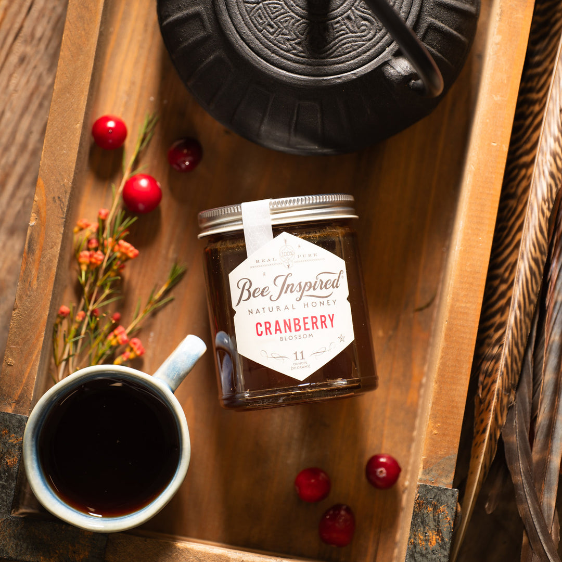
Query: Camera distance of the silver metal jar lid (millimeters)? Answer in JSON.
Result: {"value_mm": 368}
Query: need distance the white hexagonal label tag at column 292, row 306 to point column 522, row 232
I need it in millimeters. Answer in JSON.
Result: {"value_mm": 113}
Query: What is the distance between the camera and the red cranberry at column 337, row 525 (millimeters)? Answer in JSON.
Result: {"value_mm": 396}
Query: What's the range from the camera to the glass honey jar (millimeters)? Answer in JSON.
Result: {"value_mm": 361}
Query: Under 800 millimetres from the camera, the white hexagonal label tag? Answer in JSON.
Result: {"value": true}
Query: So how far away from us is point column 137, row 450 in this picture (millimeters)? Answer in JSON.
Result: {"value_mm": 376}
Query: Give the depth of point column 512, row 232 relative to the camera. I need it in millimeters. Answer in JSON.
Result: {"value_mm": 387}
